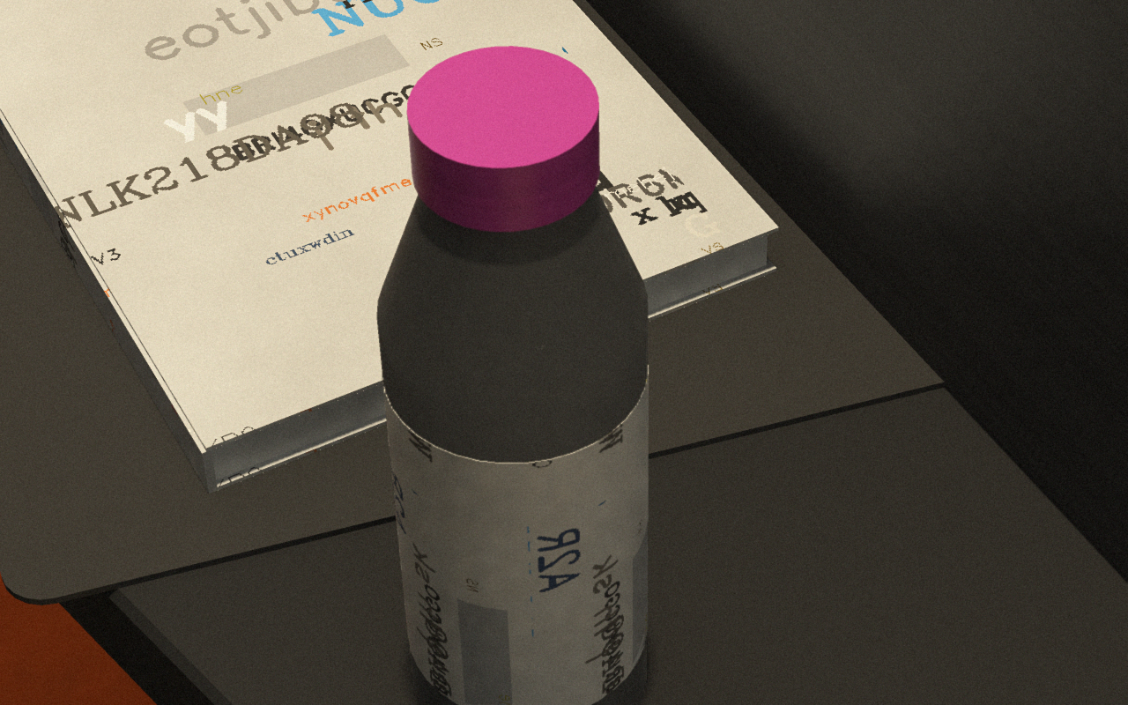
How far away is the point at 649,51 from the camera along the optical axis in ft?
2.042

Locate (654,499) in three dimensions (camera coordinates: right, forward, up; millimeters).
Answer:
(19, 527, -30)

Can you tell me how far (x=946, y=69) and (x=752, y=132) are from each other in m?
0.094

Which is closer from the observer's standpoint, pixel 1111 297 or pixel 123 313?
pixel 1111 297

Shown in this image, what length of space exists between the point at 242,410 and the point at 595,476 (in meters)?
0.122

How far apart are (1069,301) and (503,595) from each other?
0.128 meters

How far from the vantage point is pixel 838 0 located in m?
0.528

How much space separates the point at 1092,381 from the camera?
49.2 centimetres

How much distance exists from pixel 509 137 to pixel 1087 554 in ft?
0.603

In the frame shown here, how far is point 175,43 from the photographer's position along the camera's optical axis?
615 mm

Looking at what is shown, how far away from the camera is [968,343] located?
20.90 inches

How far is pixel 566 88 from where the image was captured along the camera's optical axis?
398mm

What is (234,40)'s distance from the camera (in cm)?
61.5

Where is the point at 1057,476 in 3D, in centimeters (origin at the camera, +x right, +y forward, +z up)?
(10.1, 51.7, -2.5)

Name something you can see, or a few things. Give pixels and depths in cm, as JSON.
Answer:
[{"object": "bottle", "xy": [516, 395], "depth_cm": 40.9}]

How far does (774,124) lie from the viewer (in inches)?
22.65

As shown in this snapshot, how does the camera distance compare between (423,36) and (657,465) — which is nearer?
(657,465)

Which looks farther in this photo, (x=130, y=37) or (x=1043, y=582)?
(x=130, y=37)
